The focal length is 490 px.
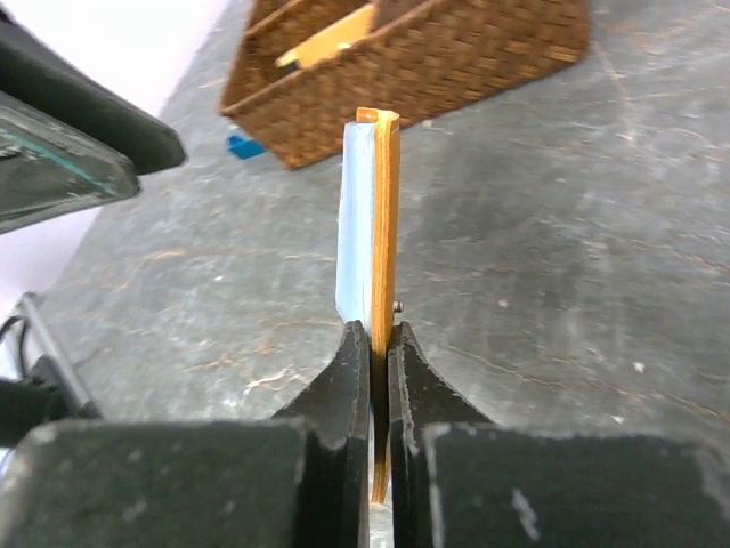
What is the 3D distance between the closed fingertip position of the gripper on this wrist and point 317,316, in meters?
0.193

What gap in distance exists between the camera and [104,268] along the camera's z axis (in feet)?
1.973

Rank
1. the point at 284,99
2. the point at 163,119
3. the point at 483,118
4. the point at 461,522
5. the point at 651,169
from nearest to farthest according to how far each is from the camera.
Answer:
the point at 461,522
the point at 651,169
the point at 483,118
the point at 284,99
the point at 163,119

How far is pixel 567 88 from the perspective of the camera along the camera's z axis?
0.287 metres

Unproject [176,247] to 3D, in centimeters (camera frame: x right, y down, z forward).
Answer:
(-19.1, -2.7, 51.0)

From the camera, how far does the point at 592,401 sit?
0.209 meters

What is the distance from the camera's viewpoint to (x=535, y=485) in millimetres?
31

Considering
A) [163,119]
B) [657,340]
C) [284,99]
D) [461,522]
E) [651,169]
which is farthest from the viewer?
[163,119]

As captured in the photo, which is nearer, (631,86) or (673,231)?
(673,231)

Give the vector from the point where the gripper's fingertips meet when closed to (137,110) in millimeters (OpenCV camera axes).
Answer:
(-90, -78, 37)

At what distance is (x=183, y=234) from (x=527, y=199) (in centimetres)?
36.6

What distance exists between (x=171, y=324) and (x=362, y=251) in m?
0.375

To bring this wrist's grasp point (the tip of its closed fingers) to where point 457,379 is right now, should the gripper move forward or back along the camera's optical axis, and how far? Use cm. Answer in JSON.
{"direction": "forward", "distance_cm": 10.4}

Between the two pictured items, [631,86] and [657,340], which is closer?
[657,340]

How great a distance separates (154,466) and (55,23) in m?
0.834

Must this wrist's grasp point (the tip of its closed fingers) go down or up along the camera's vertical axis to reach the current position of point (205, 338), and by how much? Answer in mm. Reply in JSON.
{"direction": "down", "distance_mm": 36}

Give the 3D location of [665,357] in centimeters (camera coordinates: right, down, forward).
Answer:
(12.5, 3.5, 19.8)

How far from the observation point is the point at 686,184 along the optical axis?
0.222m

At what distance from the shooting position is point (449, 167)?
320mm

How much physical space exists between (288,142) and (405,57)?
131 millimetres

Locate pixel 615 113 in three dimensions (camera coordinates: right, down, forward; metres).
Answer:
(0.136, -0.087, 0.260)

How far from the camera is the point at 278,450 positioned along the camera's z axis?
0.109 ft

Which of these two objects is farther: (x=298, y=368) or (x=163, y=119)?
(x=163, y=119)

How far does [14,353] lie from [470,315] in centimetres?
64.1

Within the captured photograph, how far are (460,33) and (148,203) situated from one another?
0.451 m

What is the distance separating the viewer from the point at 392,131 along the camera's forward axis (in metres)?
0.104

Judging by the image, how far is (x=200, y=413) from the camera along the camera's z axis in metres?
0.372
